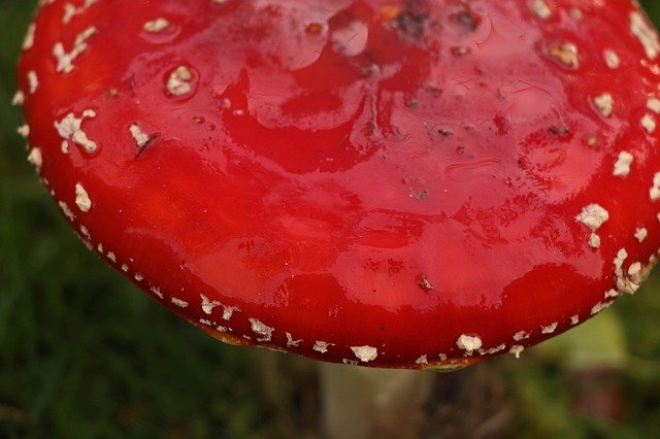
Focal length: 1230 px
How far off is the white speck at (621, 275) from whoever took this picture? Reply in plain English.
Answer:
The camera sees the white speck at (621, 275) at a depth of 23.0 centimetres.
Can u tell how long the small debris on cap at (645, 34) is
Reply in plain English.
Answer:
Measured along its longest side, the small debris on cap at (645, 34) is about 1.1 centimetres.
please estimate depth for the small debris on cap at (645, 34)
Reply in plain English.
Answer:
The camera sees the small debris on cap at (645, 34) at a depth of 25.6 centimetres.
